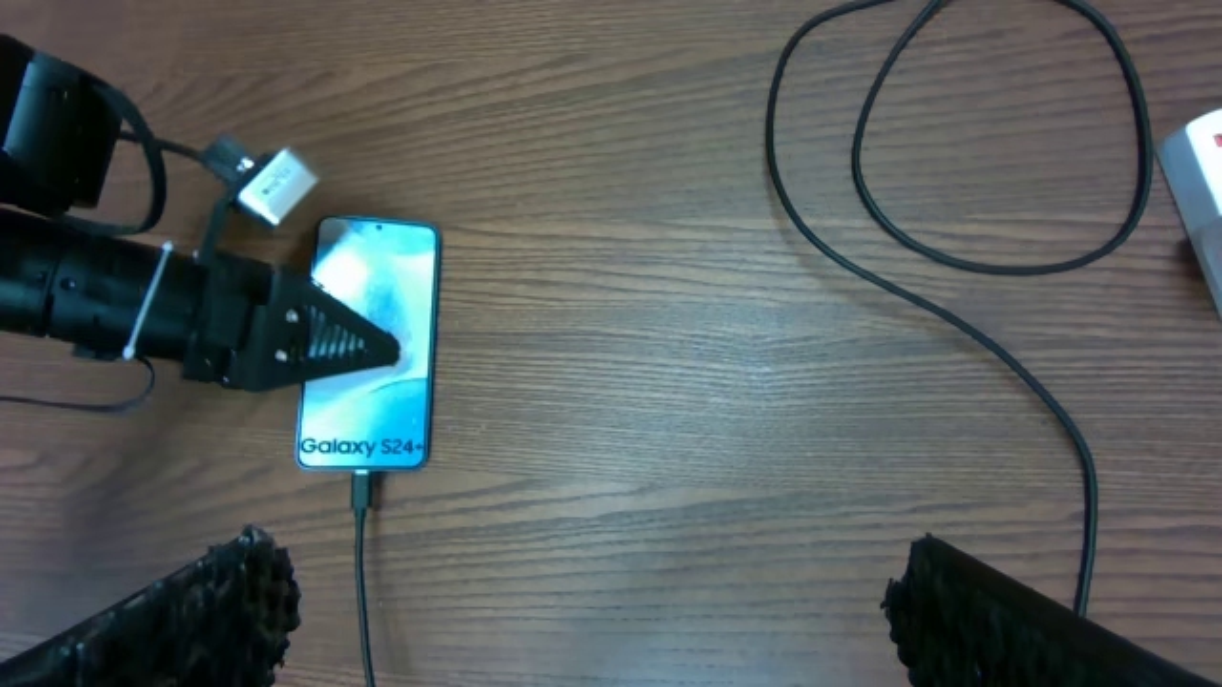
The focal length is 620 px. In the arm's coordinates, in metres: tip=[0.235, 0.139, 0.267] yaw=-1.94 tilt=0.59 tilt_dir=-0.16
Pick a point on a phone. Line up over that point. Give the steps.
Phone: pixel (367, 409)
Where the gripper would land: (672, 467)
Gap right in the image ~ -0.188 m
Gap up in the image ~ 0.034 m
Image right, in the arm's axes = (cos(yaw), sin(yaw)) = (cos(-1.94), sin(-1.94)) = (-0.361, -0.933)
Image up, in the arm's axes = (-sin(yaw), cos(yaw)) = (0.933, -0.361)
Move = gap right * image right + gap up * image up = -0.188 * (-0.361, -0.933) + 0.034 * (0.933, -0.361) = (0.100, 0.163) m
Goal = tip + move = (0.235, 0.139) + (0.100, 0.163) = (0.335, 0.302) m
Distance to move = sqrt(0.100**2 + 0.163**2) = 0.191 m
Lined up to begin with (within 0.02 m)? 0.191 >= 0.02, so no
